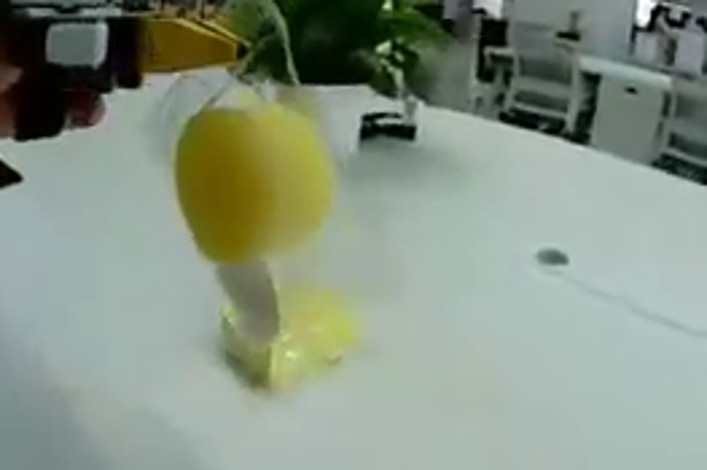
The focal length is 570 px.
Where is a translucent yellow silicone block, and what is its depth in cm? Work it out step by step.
Location: (318, 320)
Edges: (230, 356), (355, 315)
Size in pixels = sqrt((355 - 230)^2 + (356 - 315)^2) = 132 px
True size: about 10.2 cm
Distance from the camera = focal length * true size / size in pixels = 570 * 10.2 / 132 = 44.0 cm
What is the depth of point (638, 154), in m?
2.986
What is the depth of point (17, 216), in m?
0.642
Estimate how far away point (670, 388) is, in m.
0.434
